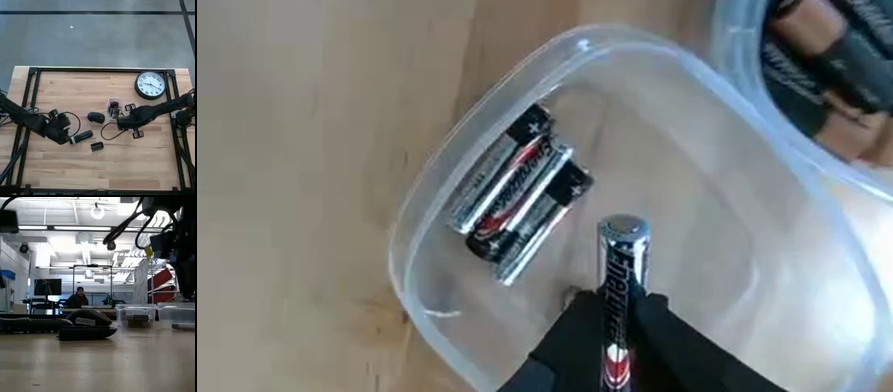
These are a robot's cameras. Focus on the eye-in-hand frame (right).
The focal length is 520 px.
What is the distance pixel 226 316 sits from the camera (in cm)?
15.4

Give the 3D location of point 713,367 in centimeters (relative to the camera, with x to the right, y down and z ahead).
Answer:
(2.4, 2.4, 6.9)

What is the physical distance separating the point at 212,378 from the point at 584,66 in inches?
5.80

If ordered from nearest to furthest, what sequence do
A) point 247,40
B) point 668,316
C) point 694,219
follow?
point 668,316 → point 247,40 → point 694,219

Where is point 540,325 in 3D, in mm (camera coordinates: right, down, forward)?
(-1, 45, 178)

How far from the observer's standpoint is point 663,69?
162 millimetres

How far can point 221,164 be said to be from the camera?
0.469 feet

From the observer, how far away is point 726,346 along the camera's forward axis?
20.0 cm

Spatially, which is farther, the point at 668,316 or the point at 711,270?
the point at 711,270

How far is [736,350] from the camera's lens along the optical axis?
0.202 metres

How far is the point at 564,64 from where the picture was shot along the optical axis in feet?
0.509

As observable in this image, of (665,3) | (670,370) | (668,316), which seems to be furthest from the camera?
(665,3)

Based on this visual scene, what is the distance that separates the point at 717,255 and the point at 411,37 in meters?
0.126

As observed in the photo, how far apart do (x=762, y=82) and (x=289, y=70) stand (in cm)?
13.1

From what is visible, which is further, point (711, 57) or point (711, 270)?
point (711, 270)

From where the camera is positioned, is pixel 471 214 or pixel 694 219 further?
pixel 694 219

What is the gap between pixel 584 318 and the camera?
0.090 meters

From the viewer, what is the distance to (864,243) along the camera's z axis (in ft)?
0.660

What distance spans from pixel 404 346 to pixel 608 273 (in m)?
0.096

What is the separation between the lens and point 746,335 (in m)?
0.201

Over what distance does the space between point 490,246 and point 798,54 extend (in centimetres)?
10.6

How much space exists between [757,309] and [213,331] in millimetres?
188

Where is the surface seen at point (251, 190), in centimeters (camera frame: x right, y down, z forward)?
(-8.0, -0.2, 14.6)
